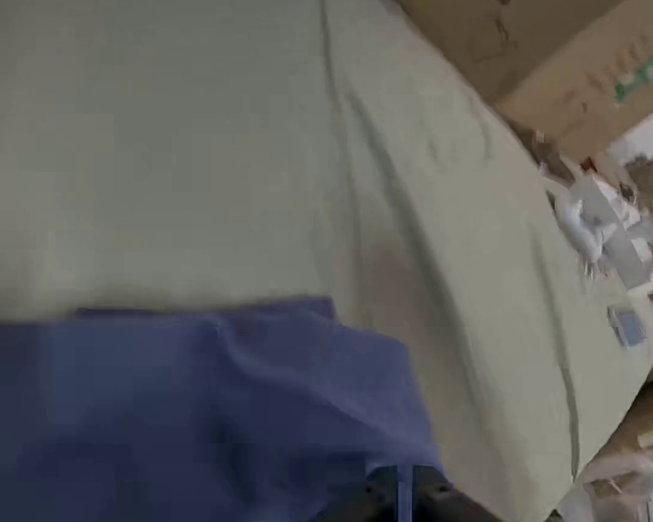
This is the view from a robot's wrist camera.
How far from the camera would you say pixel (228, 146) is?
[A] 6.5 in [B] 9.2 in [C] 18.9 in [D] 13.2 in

B

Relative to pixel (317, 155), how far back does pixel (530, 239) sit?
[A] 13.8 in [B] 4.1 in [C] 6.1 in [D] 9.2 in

B

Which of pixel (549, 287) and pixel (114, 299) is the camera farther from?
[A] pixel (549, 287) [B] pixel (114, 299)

A

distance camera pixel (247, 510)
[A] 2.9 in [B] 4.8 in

B

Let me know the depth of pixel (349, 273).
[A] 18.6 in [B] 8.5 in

B

